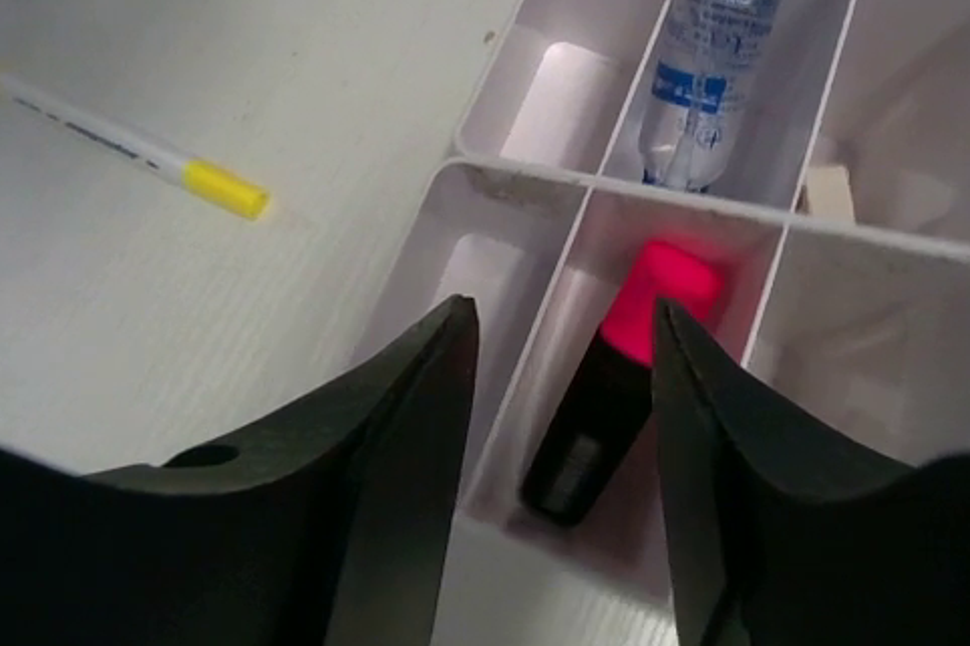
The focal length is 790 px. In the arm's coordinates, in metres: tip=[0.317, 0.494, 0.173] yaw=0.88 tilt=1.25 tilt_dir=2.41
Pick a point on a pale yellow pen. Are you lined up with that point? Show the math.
Pale yellow pen: at (127, 141)
Where the gripper would land if lowered vertically: (531, 411)
Gap right in the image ≈ -0.160 m
Gap up in the image ≈ 0.100 m
Image right, in the arm's axes = (cos(yaw), sin(yaw)) = (cos(0.88), sin(0.88)) = (0.637, 0.771)
Image up, in the arm's axes = (-sin(yaw), cos(yaw)) = (-0.771, 0.637)
Move = gap right × image right + gap up × image up = -0.160 × (0.637, 0.771) + 0.100 × (-0.771, 0.637) = (-0.179, -0.060) m
New position = tip + move = (0.317, 0.494) + (-0.179, -0.060) = (0.138, 0.434) m
Distance to move = √((-0.179)² + (-0.060)²) = 0.189 m
Lined up (within 0.02 m)? 0.189 ≥ 0.02, so no
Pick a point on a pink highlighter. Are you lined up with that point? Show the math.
Pink highlighter: at (602, 413)
Where the gripper would land if lowered vertically: (531, 411)
Gap right in the image ≈ 0.021 m
Gap up in the image ≈ -0.005 m
Image right, in the arm's axes = (cos(yaw), sin(yaw)) = (cos(0.88), sin(0.88)) = (0.637, 0.771)
Image up, in the arm's axes = (-sin(yaw), cos(yaw)) = (-0.771, 0.637)
Move = gap right × image right + gap up × image up = 0.021 × (0.637, 0.771) + (-0.005) × (-0.771, 0.637) = (0.017, 0.013) m
New position = tip + move = (0.317, 0.494) + (0.017, 0.013) = (0.334, 0.507) m
Distance to move = √(0.017² + 0.013²) = 0.021 m
Lined up (within 0.02 m)? 0.021 ≥ 0.02, so no
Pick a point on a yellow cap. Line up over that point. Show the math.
Yellow cap: at (208, 182)
Where the gripper would land if lowered vertically: (531, 411)
Gap right in the image ≈ -0.126 m
Gap up in the image ≈ 0.083 m
Image right, in the arm's axes = (cos(yaw), sin(yaw)) = (cos(0.88), sin(0.88)) = (0.637, 0.771)
Image up, in the arm's axes = (-sin(yaw), cos(yaw)) = (-0.771, 0.637)
Move = gap right × image right + gap up × image up = -0.126 × (0.637, 0.771) + 0.083 × (-0.771, 0.637) = (-0.144, -0.044) m
New position = tip + move = (0.317, 0.494) + (-0.144, -0.044) = (0.173, 0.450) m
Distance to move = √((-0.144)² + (-0.044)²) = 0.151 m
Lined up before moving (within 0.02 m)? 0.151 ≥ 0.02, so no
